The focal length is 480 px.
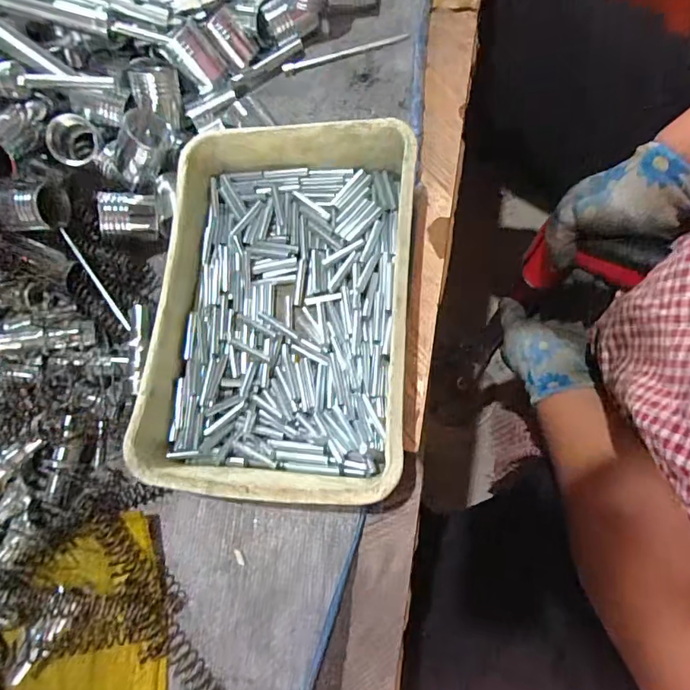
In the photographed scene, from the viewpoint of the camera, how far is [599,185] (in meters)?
0.38

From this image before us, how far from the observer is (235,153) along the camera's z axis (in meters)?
0.29

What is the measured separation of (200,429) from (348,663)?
0.14m

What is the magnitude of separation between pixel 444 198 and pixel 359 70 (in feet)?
0.38

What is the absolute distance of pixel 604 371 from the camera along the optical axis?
0.37 metres

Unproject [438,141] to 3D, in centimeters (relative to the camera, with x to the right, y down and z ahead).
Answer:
(5.9, -13.0, 30.7)

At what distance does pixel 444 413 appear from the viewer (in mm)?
795

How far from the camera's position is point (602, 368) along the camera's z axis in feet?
1.22

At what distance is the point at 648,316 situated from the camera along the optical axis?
308mm

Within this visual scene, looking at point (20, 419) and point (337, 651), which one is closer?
point (337, 651)

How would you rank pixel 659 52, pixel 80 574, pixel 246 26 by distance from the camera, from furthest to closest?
pixel 659 52 → pixel 246 26 → pixel 80 574

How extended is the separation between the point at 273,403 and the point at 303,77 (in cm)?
23.2

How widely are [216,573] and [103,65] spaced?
1.123 feet

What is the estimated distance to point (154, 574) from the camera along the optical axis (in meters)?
0.25

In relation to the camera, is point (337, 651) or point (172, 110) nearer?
point (337, 651)

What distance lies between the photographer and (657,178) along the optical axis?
358 mm

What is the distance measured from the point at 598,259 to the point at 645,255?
3.4 centimetres

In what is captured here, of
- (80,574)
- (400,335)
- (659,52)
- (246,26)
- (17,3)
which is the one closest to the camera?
(400,335)

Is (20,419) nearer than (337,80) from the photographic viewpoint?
Yes

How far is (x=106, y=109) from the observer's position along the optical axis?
0.999ft

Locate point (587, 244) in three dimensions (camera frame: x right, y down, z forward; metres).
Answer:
(0.204, -0.085, 0.406)

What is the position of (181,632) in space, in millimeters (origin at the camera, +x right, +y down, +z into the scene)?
(-84, 148, 248)

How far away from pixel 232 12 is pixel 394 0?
11.4cm
